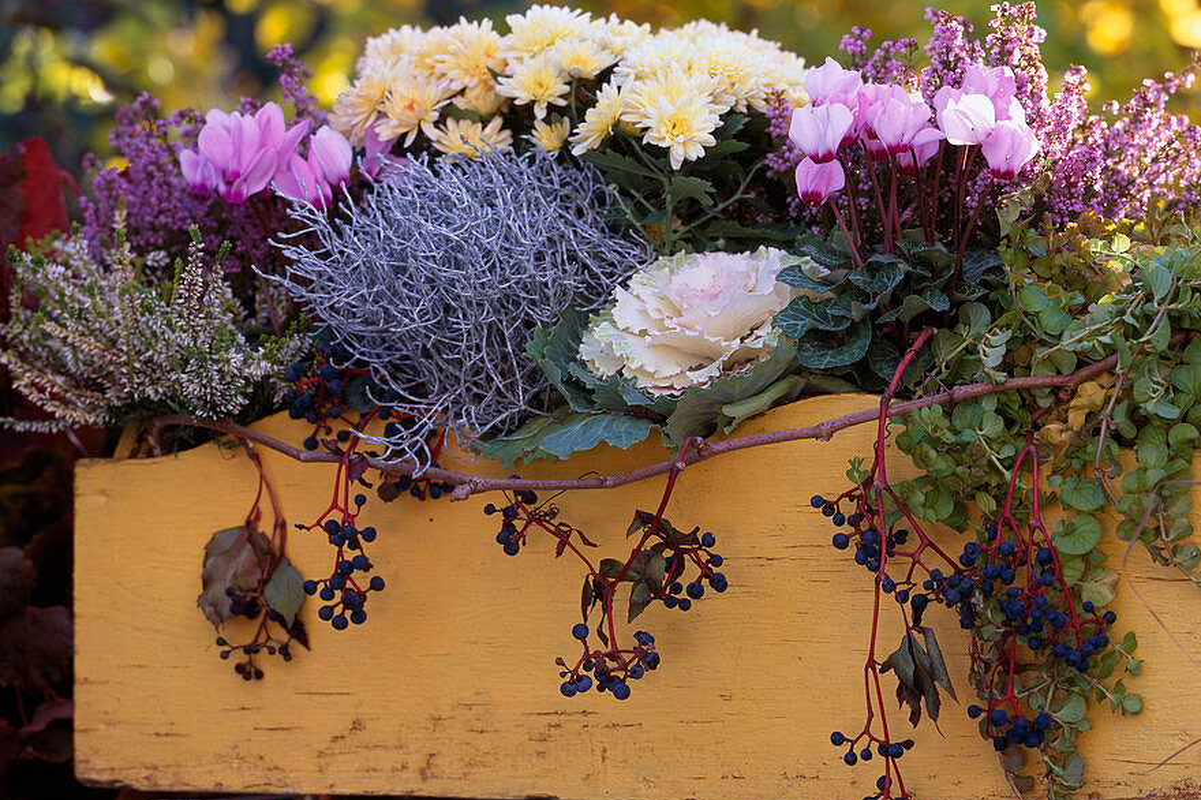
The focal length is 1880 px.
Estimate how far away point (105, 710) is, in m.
1.056
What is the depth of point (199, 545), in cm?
103.9
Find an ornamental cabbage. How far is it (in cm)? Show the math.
Location: (691, 320)
Edge pixels: (586, 361), (801, 262)
Apparent size = sqrt((801 - 586)^2 + (361 - 262)^2) = 237 px
Actual size: about 11.8 cm
Depth = focal length * actual size / apparent size = 1880 * 11.8 / 237 = 93.6 cm
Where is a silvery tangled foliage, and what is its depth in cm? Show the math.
Location: (461, 281)
Edge pixels: (339, 339), (605, 219)
Apparent size = sqrt((605 - 339)^2 + (339 - 219)^2) = 292 px
Actual size: about 15.4 cm
Depth = focal length * actual size / apparent size = 1880 * 15.4 / 292 = 99.2 cm
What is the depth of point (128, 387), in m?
1.029
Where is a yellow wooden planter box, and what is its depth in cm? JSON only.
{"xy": [717, 658], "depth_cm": 93.0}
